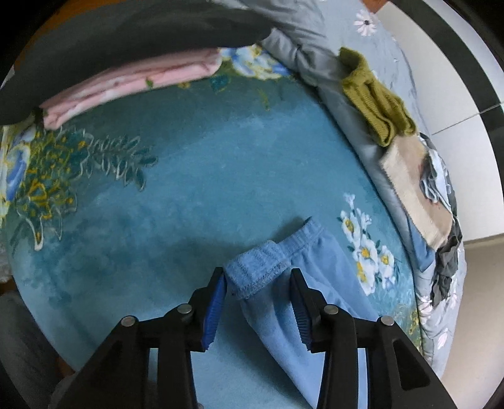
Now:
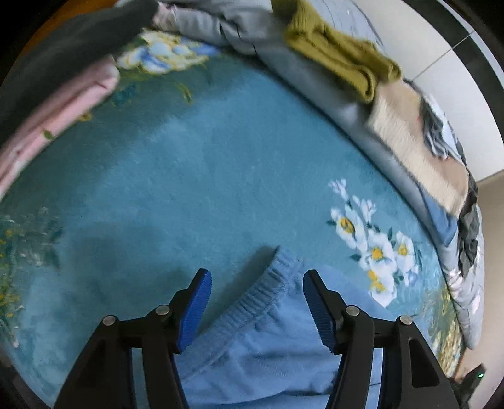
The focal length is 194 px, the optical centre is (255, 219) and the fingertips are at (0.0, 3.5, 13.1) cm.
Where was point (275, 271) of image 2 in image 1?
[304, 233]
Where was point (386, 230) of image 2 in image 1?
[375, 240]
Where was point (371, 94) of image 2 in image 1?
[388, 142]
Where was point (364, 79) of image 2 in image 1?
[386, 129]
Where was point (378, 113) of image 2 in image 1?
[389, 156]
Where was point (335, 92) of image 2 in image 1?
[363, 133]
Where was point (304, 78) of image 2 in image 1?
[345, 117]
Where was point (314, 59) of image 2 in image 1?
[356, 105]
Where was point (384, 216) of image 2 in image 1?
[376, 230]
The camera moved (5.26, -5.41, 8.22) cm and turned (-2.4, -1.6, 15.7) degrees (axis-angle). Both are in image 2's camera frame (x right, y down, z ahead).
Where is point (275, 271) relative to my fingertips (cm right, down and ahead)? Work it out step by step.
Same point in image 1: (304, 233)
Lens distortion: small
Without the rotation = (304, 233) rotated by (2.4, 1.6, -15.7) degrees = (311, 210)
Disparity in y = 210 - 271 = -61 px
Pixels from centre = 210 - 219 = -9 px
Depth = (focal length · move down - pixels from centre · move ahead) / disparity = (194 · (-5.41) - (-9) · 8.22) / (-61) = (-1049.54 - (-73.98)) / (-61) = -975.56 / (-61) = 16.0 cm
Right of the camera ≈ 1.7 cm
Down from the camera ≈ 4.5 cm
From the fingertips = (right, down, depth) - fingertips = (1.7, 4.5, 16.0) - (0.0, 3.5, 13.1) = (1.7, 1.0, 2.9) cm
Between the fingers? no
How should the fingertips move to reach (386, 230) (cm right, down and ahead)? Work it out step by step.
Same point in image 1: (375, 240)
Lens distortion: too large to triangulate
Depth by eye ≈ 23.1 cm
Right of the camera ≈ 18.9 cm
Down from the camera ≈ 1.7 cm
From the fingertips = (right, down, depth) - fingertips = (18.9, 1.7, 23.1) - (0.0, 3.5, 13.1) = (18.9, -1.8, 10.0) cm
Between the fingers? no
